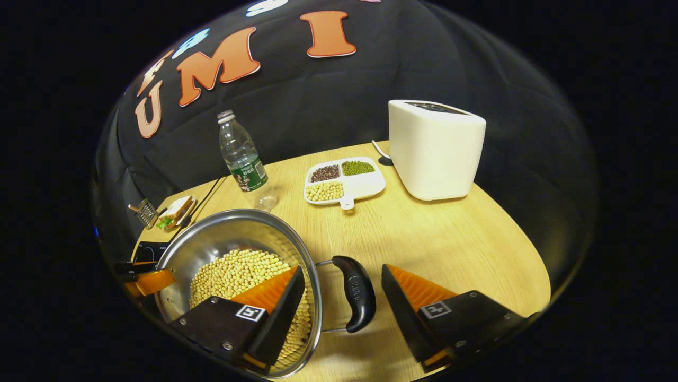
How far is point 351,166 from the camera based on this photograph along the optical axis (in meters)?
0.353

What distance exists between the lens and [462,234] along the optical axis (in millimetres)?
183

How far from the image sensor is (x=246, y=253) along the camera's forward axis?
7.99 inches

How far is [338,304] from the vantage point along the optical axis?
0.145m

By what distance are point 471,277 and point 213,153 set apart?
30.63 inches

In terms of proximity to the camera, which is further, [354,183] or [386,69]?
[386,69]

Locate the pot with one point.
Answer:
[222,233]

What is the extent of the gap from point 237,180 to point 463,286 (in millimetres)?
366

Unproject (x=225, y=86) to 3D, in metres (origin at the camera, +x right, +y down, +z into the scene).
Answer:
(-0.376, -0.406, 0.346)

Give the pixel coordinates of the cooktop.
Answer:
[148, 250]

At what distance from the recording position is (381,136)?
0.564m

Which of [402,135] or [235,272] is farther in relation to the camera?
[402,135]

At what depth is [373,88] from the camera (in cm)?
45.0

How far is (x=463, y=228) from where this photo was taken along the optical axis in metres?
0.190

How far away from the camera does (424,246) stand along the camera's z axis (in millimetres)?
186

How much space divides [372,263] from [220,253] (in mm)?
224

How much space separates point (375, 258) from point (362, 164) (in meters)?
0.227

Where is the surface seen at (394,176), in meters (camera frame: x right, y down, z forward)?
(0.107, -0.042, 0.321)

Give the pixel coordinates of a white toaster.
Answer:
(434, 148)

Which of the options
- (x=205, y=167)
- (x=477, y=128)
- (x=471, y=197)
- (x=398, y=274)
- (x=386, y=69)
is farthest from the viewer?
(x=205, y=167)
